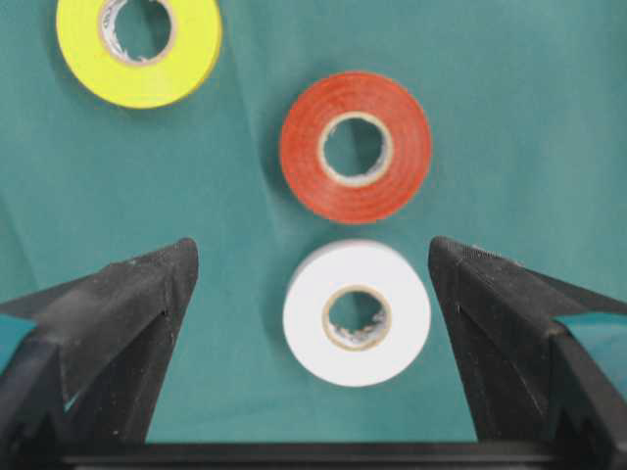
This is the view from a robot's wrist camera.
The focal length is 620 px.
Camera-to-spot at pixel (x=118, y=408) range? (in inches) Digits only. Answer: 5.0
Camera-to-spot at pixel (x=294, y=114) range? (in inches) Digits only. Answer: 11.9
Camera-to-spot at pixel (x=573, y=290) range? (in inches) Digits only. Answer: 4.6
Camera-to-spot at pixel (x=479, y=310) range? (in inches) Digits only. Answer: 5.0
